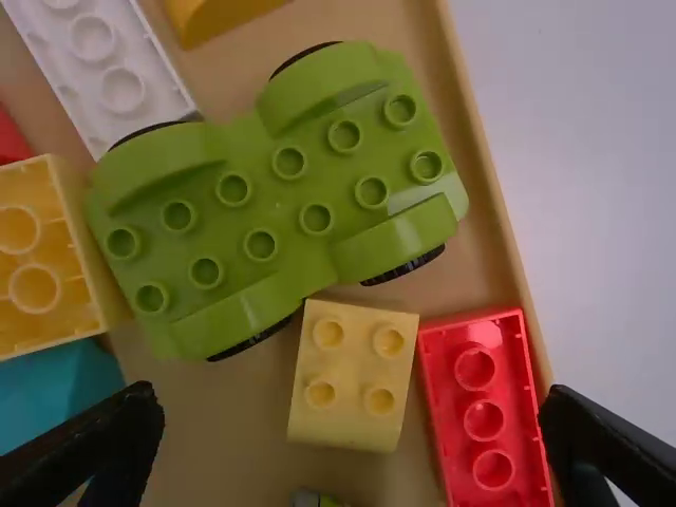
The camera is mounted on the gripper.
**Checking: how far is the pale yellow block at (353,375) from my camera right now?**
The pale yellow block at (353,375) sits about 11.4 cm away.

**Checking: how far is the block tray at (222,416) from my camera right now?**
The block tray at (222,416) sits about 13.4 cm away.

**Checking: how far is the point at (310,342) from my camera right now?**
The point at (310,342) sits about 11.4 cm away.

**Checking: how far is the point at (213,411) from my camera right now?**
The point at (213,411) sits about 13.3 cm away.

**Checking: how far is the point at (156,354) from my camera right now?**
The point at (156,354) sits about 11.1 cm away.

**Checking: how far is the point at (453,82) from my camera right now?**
The point at (453,82) sits about 12.4 cm away.

